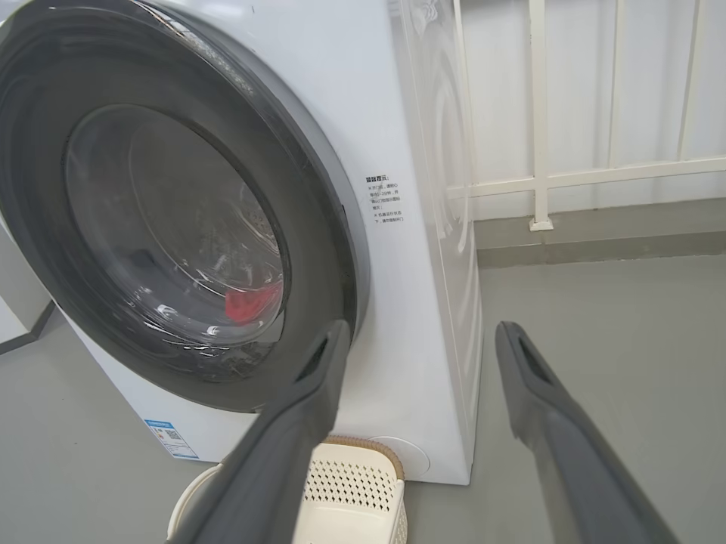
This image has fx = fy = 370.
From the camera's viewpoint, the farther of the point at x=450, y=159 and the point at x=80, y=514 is the point at x=80, y=514.
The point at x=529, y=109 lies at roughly 40.5 inches from the camera.
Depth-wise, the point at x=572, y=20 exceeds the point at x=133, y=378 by 10.2 inches.
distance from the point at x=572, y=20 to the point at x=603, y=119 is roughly 11.2 inches
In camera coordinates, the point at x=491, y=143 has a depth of 43.6 inches.
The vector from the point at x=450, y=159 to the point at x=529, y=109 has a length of 28.0 inches.
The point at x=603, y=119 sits 39.1 inches from the camera.
